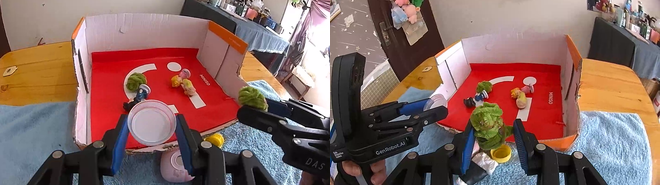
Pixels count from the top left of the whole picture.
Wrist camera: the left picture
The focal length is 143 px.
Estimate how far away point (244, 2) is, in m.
1.089
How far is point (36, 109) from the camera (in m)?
0.181
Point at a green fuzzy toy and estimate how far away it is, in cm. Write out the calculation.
Pixel: (136, 81)
Opposite edges: (126, 87), (144, 75)
Size in the image = sqrt((144 - 126)^2 + (87 - 75)^2) = 22 px
Actual size ≈ 3.6 cm
Depth = focal length * actual size / size in the image = 143 * 3.6 / 22 = 23.4 cm
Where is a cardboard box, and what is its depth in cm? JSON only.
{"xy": [151, 27], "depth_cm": 28.2}
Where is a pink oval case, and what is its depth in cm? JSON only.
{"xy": [174, 166], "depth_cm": 14.0}
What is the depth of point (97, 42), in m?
0.263
